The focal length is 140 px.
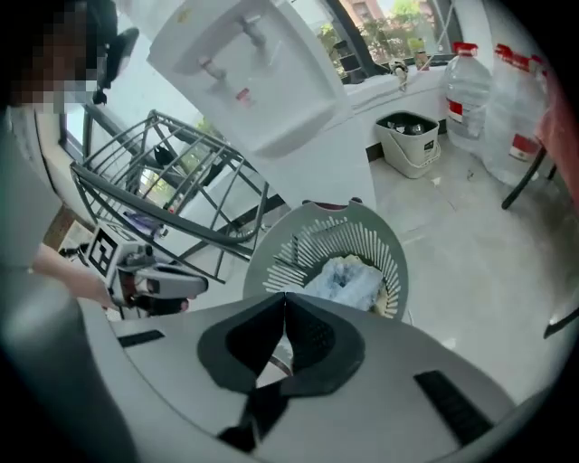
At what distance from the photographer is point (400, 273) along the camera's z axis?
0.189 m

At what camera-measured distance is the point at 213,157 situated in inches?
21.64

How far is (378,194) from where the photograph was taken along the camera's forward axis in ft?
1.828

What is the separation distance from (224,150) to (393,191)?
795mm

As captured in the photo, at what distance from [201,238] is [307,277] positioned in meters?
0.390

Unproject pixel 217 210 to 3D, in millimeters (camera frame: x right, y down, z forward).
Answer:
(-222, -54, 414)

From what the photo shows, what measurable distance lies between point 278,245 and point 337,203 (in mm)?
268

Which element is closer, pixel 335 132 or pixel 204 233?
pixel 335 132

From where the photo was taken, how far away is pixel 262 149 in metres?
0.307

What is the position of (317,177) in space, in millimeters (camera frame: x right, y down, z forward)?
(92, -148, 393)

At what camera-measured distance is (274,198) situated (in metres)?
0.912

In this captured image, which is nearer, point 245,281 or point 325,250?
point 245,281

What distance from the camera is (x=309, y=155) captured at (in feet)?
1.102

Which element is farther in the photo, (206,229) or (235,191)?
(235,191)

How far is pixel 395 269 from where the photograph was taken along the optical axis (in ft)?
0.712

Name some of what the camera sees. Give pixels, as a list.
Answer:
- metal drying rack [163,171]

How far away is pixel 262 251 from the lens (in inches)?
14.07

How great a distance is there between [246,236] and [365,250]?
363 millimetres
